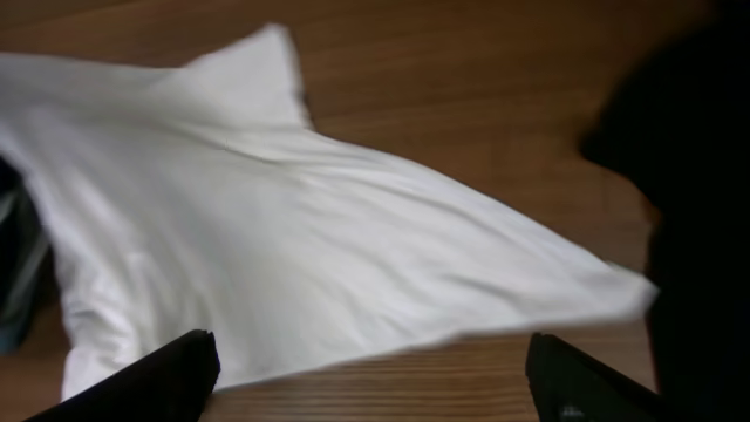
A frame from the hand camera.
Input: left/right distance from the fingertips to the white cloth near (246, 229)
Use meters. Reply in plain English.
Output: The horizontal offset in the image from the tool tip to the white cloth near (246, 229) is 0.156m to the left.
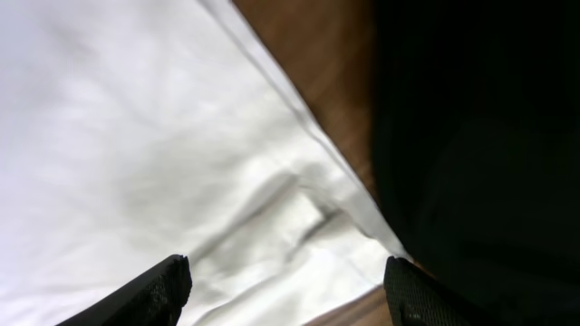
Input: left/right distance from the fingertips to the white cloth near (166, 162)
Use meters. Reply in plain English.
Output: The horizontal offset in the image from the tool tip to the white cloth near (166, 162) is 0.072m to the left.
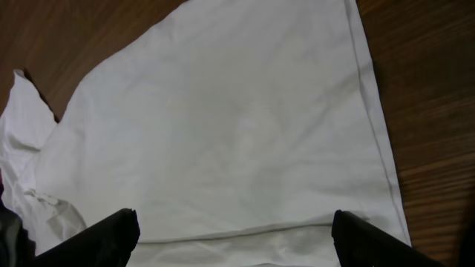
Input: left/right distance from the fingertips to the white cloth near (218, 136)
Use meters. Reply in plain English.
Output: The horizontal offset in the image from the tool tip to the white cloth near (218, 136) is 0.018m to the left.
